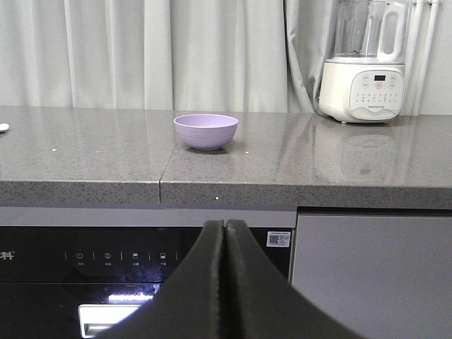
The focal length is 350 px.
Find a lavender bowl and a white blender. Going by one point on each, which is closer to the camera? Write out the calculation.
Lavender bowl: at (206, 132), depth ≈ 67.6 cm
White blender: at (363, 81), depth ≈ 94.2 cm
Depths: 67.6 < 94.2
Closer to the camera: lavender bowl
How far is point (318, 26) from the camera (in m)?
1.134
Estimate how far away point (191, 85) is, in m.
1.166
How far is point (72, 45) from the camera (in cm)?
110.4
